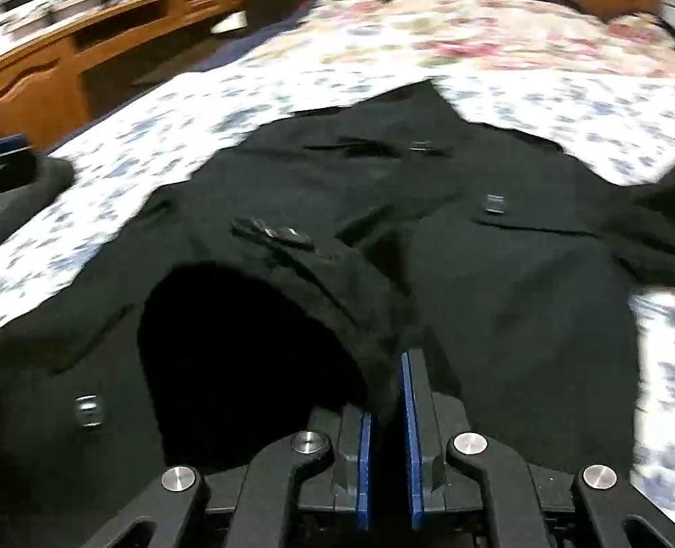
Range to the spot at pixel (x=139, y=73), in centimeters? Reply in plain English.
From the lens, the spot at pixel (x=139, y=73) is about 131.0 cm away.
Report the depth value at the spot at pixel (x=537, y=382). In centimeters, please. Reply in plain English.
The spot at pixel (x=537, y=382) lies at roughly 20.4 cm from the camera.
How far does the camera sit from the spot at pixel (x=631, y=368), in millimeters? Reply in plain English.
The distance between the lens and the spot at pixel (x=631, y=368) is 201 mm.
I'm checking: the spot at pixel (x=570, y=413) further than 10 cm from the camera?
yes
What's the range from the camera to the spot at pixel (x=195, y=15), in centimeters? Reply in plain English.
The depth of the spot at pixel (x=195, y=15) is 143.6 cm.
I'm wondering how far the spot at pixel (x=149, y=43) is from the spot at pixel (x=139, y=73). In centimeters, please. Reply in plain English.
Straight-line distance, the spot at pixel (x=139, y=73) to the spot at pixel (x=149, y=43): 12.7 cm.
